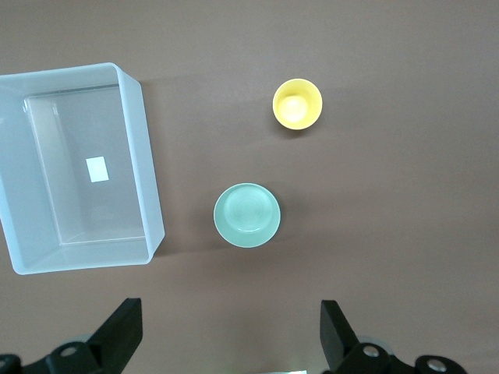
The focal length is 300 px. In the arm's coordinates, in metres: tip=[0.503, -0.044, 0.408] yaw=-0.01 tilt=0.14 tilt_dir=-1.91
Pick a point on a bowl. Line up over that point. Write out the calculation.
Bowl: pixel (246, 212)
Where the gripper would land: (256, 176)
Error right in the image ≈ -0.019 m
Error up in the image ≈ -0.069 m
Image right, in the arm's axes = (cos(yaw), sin(yaw)) = (cos(-0.01), sin(-0.01)) = (1.000, -0.010)
Image up, in the arm's axes = (-sin(yaw), cos(yaw)) = (0.010, 1.000)
Move = error right * image right + error up * image up = -0.019 * (1.000, -0.010) + (-0.069) * (0.010, 1.000) = (-0.020, -0.069) m
Target = tip + move = (0.503, -0.044) + (-0.020, -0.069) = (0.483, -0.113) m
Distance to move = sqrt((-0.020)^2 + (-0.069)^2) = 0.072 m
Lined up to begin with (within 0.02 m)? 0.072 >= 0.02, so no
